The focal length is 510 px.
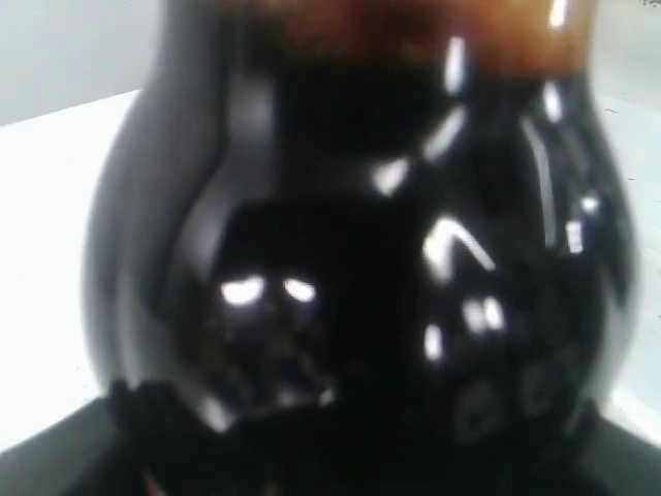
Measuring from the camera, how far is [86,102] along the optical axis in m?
0.466

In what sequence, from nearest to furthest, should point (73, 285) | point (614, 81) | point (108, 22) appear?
point (73, 285)
point (108, 22)
point (614, 81)

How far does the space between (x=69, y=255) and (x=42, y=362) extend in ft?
0.265

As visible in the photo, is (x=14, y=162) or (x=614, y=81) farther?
(x=614, y=81)

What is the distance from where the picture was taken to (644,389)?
10.51 inches

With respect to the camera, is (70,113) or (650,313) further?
(70,113)

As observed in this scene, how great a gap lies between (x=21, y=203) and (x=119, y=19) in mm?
199

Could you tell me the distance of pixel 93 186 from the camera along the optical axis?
36.7cm

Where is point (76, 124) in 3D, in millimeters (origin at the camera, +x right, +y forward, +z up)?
(-215, 438, 86)

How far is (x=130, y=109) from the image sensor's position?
45.7cm

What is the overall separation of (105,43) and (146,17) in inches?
1.72

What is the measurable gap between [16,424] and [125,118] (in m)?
0.295

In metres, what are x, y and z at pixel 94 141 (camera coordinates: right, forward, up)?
(-0.191, 0.419, 0.069)

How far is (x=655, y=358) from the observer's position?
286 mm

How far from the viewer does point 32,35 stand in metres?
0.415

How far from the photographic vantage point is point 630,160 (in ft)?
1.579

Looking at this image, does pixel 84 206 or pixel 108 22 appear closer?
pixel 84 206

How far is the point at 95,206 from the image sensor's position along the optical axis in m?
0.352

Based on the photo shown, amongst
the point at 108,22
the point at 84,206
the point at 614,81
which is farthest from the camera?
the point at 614,81

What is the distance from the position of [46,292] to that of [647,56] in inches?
32.06

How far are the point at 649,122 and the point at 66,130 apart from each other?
587 millimetres

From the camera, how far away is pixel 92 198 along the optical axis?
357 millimetres

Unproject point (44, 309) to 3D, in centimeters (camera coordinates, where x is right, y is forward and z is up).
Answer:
(-14.8, 26.8, -4.4)
